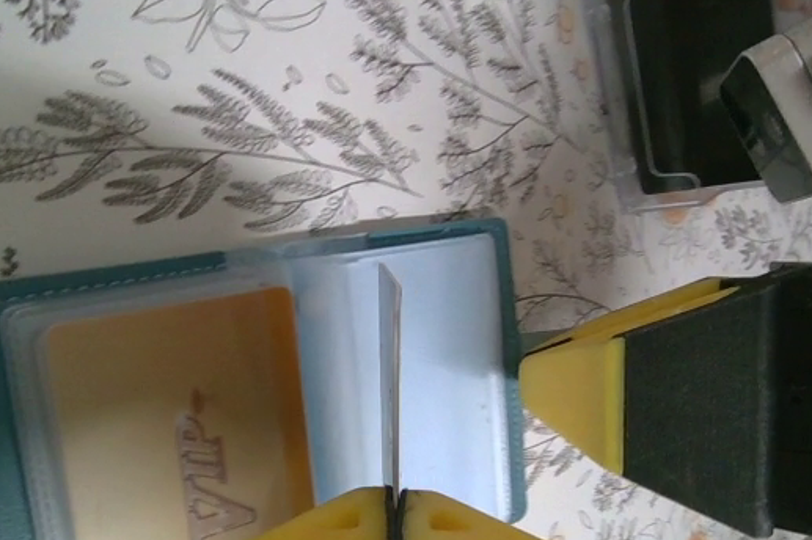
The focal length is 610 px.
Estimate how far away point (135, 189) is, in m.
0.13
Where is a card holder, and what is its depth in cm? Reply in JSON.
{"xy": [40, 366], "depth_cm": 10.5}
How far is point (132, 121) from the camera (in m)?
0.13
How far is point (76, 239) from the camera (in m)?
0.12
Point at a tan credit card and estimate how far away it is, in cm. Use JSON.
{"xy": [179, 407], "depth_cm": 12.3}
